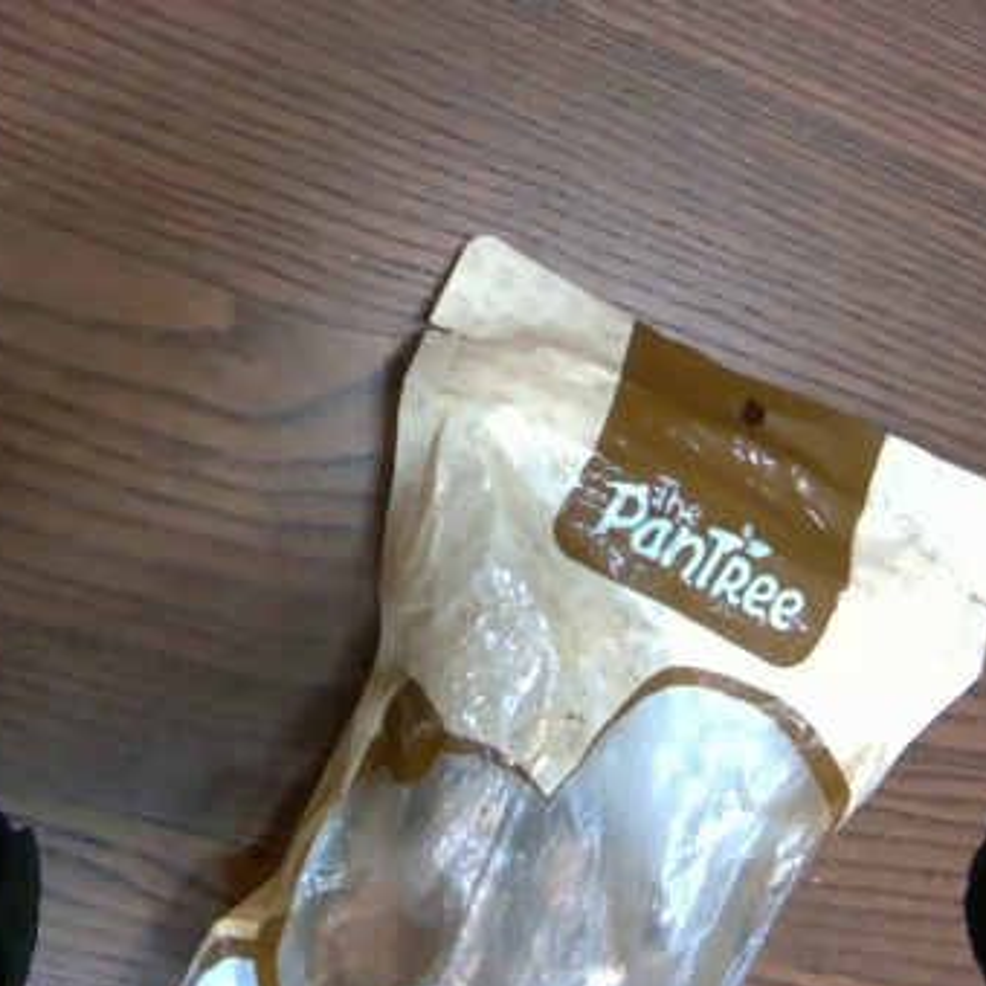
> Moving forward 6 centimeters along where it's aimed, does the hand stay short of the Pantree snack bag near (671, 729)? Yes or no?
yes
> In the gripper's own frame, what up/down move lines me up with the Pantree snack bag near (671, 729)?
The gripper should go 6.2 centimeters down.
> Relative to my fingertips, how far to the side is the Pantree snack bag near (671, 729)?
Approximately 4.6 centimeters to the right.
